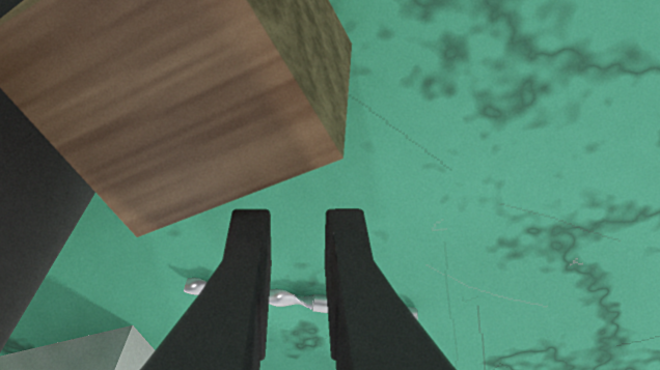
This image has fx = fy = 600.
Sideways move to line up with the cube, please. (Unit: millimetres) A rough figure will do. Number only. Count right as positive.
-16

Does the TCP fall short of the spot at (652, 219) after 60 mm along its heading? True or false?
false

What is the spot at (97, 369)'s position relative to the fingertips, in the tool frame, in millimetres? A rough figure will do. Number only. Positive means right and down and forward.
[-59, +67, +36]

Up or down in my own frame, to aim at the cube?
up

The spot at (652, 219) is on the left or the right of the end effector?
right

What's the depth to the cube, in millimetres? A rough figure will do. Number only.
83

